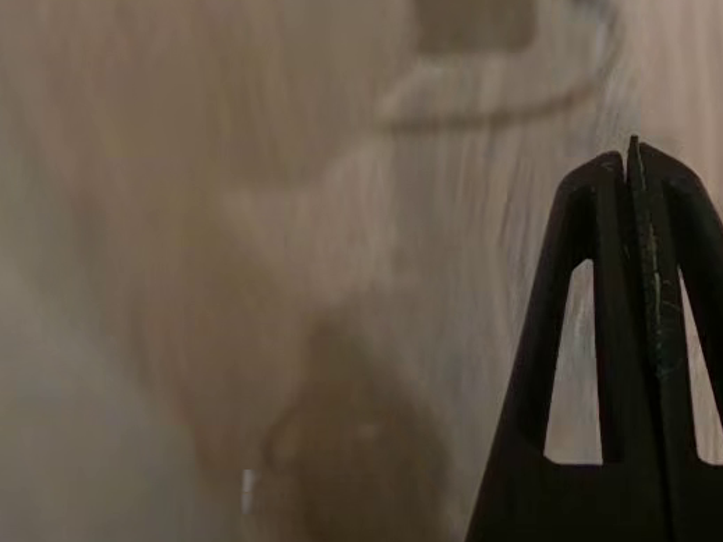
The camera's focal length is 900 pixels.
(1) Compute the depth of the point at 127,211 in camera coordinates. A rough figure will do.
Solution: That's 416 mm.
(2) Compute the depth of the point at 415,222 in camera coordinates. A rough figure will do.
Solution: That's 400 mm.
(3) Compute the depth of the point at 9,496 in camera coordinates. A rough figure will do.
Solution: That's 516 mm.
(4) Compute the depth of the point at 332,142 in camera coordinates. A rough figure will do.
Solution: That's 385 mm.
(5) Compute the depth of the point at 463,130 in camera coordinates. A rough figure will do.
Solution: That's 374 mm.
(6) Compute the depth of the point at 474,275 in camera coordinates. A rough figure will do.
Solution: That's 408 mm.
(7) Could you estimate how far the point at 302,354 is from the camera? A rough figure will do.
Solution: The depth is 444 mm.
